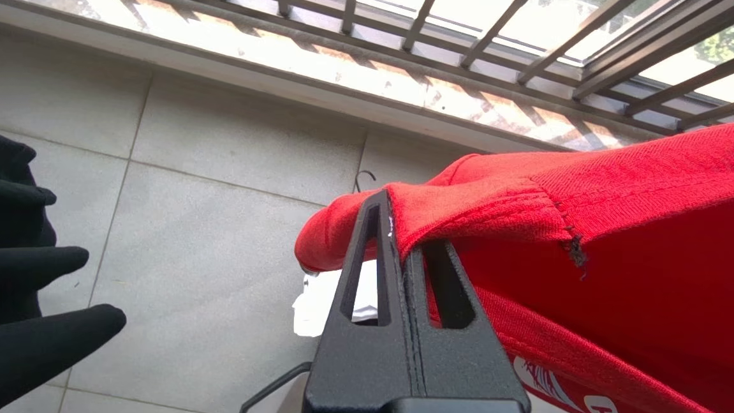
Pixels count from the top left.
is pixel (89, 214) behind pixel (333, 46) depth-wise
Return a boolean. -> True
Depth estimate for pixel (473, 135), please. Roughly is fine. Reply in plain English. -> Pixel (473, 135) has a depth from the camera of 104 cm.
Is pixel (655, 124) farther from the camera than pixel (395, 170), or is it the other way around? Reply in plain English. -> Given pixel (655, 124) and pixel (395, 170), the farther one from the lens is pixel (395, 170).
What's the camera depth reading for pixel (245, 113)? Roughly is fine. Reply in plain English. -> Relative to the camera, pixel (245, 113) sits at a depth of 117 cm.
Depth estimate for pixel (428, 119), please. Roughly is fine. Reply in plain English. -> Pixel (428, 119) sits 101 cm from the camera.
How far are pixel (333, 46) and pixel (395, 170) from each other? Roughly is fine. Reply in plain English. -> Pixel (395, 170) lies at a distance from pixel (333, 46) of about 42 cm.
